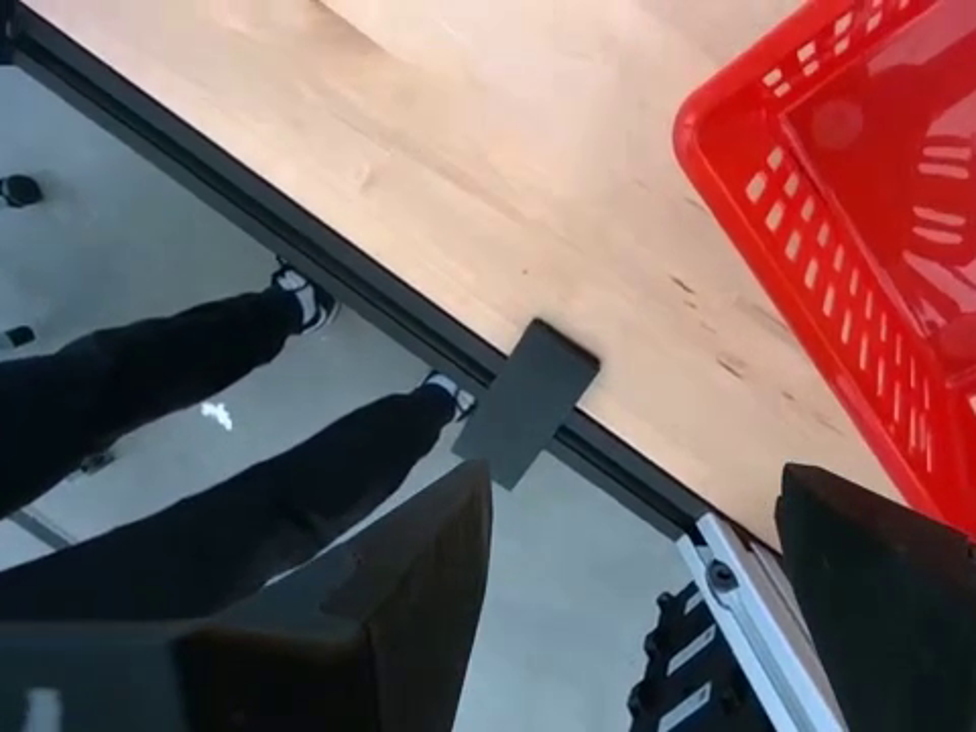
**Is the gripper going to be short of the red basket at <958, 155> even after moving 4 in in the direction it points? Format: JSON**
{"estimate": false}

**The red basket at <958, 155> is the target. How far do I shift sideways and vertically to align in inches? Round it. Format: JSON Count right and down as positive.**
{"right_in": 3, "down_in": -2}

